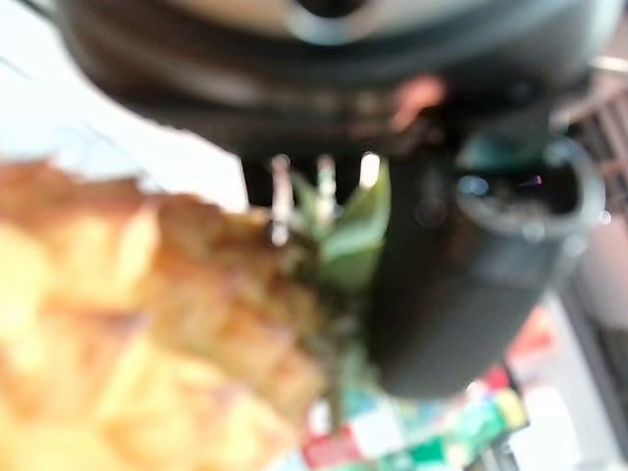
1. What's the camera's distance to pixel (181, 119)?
around 5.8 cm
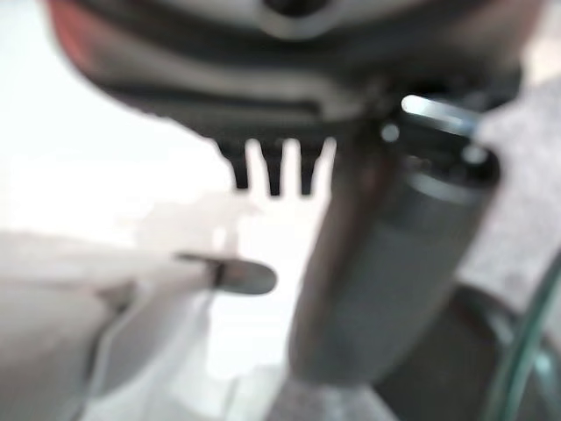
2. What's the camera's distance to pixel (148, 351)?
around 16.0 cm
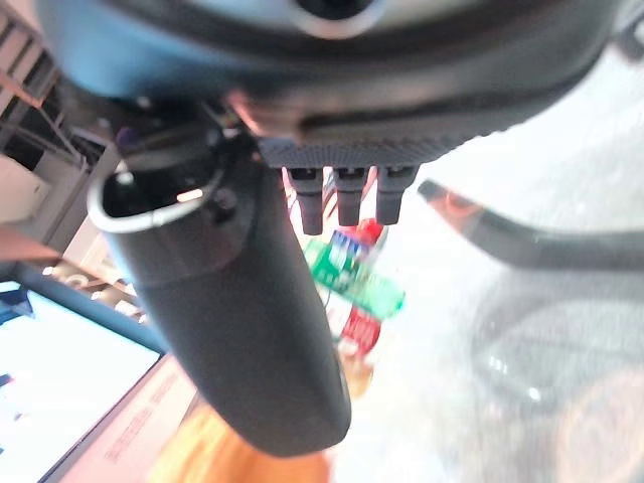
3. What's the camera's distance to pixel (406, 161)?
around 6.8 cm
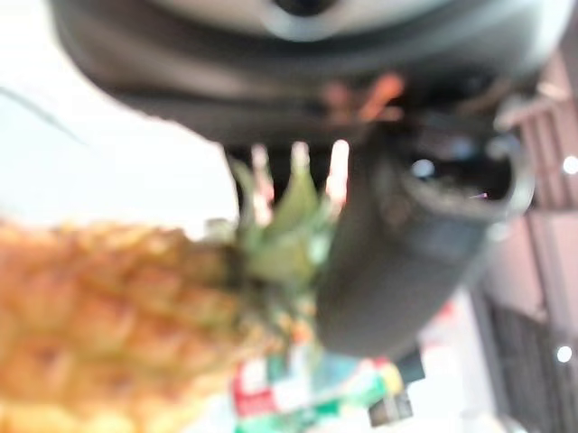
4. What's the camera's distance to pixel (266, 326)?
around 8.6 cm
